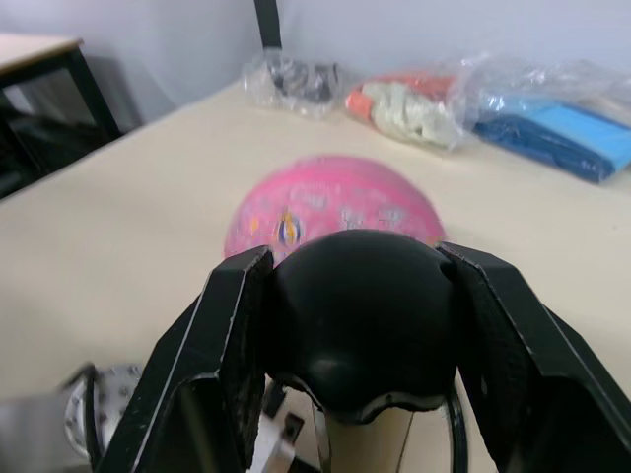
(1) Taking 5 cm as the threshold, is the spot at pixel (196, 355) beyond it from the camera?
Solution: Yes
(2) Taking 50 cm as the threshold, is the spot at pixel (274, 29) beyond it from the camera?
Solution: Yes
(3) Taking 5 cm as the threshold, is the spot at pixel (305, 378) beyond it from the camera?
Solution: Yes
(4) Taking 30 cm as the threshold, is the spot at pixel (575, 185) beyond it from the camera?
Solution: Yes
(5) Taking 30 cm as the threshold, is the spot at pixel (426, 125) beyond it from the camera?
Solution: Yes
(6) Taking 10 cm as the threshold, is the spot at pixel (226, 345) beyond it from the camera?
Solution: No
